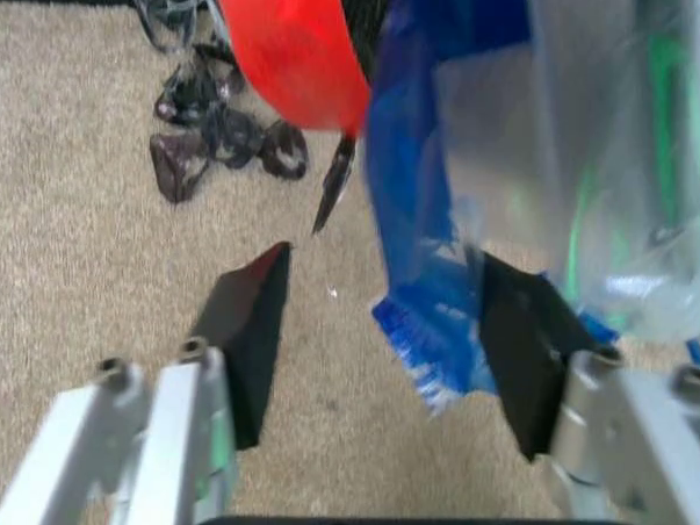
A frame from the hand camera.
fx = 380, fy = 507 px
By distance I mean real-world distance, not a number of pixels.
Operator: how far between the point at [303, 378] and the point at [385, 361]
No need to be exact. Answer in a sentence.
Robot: The actual distance between the point at [303, 378] and the point at [385, 361] is close to 4 inches.
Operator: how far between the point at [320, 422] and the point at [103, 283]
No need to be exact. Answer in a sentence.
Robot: The actual distance between the point at [320, 422] and the point at [103, 283] is close to 9 inches.
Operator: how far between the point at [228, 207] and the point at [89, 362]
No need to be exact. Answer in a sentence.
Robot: The actual distance between the point at [228, 207] and the point at [89, 362] is close to 7 inches.
